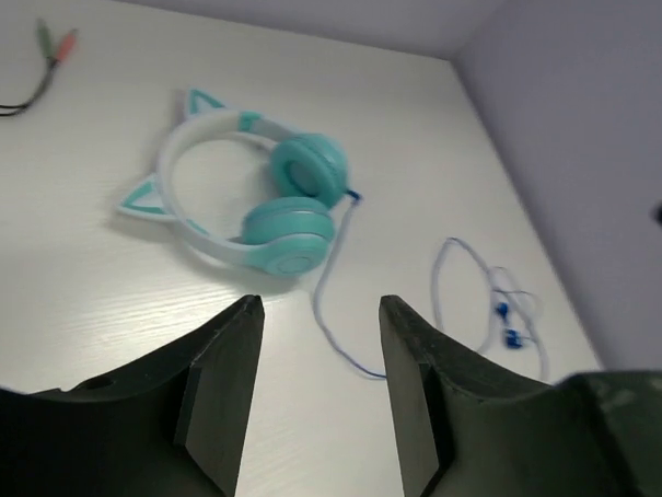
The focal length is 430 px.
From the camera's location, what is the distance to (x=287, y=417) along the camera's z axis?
1.246ft

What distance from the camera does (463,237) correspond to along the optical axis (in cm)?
60.7

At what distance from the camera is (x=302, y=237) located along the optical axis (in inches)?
15.01

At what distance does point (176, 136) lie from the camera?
1.366ft

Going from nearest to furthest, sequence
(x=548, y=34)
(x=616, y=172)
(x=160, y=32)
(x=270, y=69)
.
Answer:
(x=160, y=32) < (x=270, y=69) < (x=616, y=172) < (x=548, y=34)

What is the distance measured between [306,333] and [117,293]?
0.174 m

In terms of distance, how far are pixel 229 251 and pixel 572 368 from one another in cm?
52.8

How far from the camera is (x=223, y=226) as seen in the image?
42.7cm

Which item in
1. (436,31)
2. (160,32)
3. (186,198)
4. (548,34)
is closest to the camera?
(186,198)

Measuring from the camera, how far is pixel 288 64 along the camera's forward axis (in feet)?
1.869

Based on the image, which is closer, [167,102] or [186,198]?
[186,198]

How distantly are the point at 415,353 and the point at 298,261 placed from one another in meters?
0.312

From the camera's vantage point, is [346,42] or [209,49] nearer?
[209,49]

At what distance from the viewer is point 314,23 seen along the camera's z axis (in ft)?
2.001

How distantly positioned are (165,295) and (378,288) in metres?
0.231

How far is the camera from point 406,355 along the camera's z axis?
3.72 inches

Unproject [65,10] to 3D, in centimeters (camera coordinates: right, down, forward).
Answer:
(-26.8, -23.9, 43.4)

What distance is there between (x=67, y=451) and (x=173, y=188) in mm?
392

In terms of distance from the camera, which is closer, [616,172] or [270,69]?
[270,69]

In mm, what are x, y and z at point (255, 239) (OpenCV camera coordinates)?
(-68, -8, 386)

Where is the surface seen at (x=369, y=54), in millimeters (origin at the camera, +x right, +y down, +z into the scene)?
(60, -305, 674)

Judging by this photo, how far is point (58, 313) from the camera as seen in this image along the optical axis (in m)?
0.325

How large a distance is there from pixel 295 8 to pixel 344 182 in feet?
0.962
